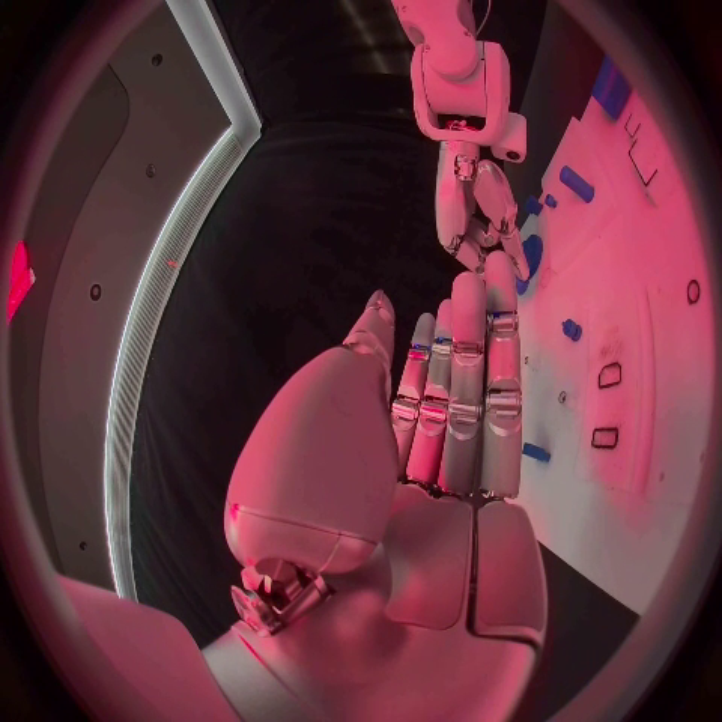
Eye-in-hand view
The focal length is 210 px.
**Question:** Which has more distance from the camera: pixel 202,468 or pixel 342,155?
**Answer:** Pixel 342,155.

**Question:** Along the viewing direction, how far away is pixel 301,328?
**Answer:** 704 mm.

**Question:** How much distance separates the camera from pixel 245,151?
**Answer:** 967 mm.

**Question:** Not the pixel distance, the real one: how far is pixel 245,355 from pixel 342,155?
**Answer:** 876 mm.

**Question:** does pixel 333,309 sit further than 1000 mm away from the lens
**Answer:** No.

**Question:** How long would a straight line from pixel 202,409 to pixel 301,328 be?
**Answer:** 541 mm.

